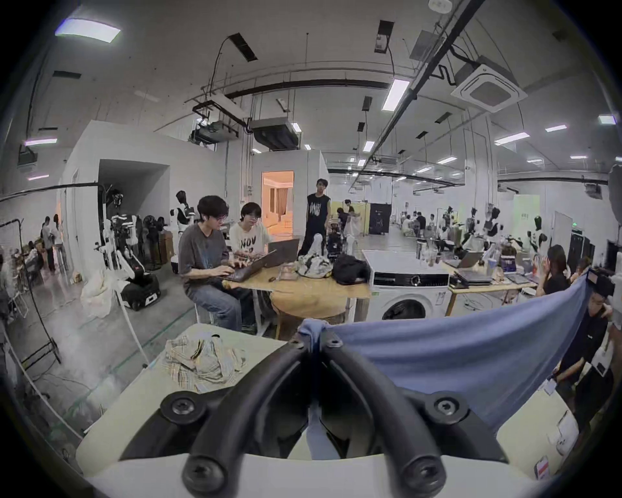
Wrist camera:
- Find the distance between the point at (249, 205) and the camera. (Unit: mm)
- 1745 mm
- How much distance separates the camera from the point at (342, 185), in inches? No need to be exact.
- 281 in
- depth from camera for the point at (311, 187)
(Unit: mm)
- 5658 mm
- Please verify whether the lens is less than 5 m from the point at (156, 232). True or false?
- true
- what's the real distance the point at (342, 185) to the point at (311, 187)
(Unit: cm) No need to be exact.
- 204 cm
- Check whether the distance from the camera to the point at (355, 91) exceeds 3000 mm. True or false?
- true
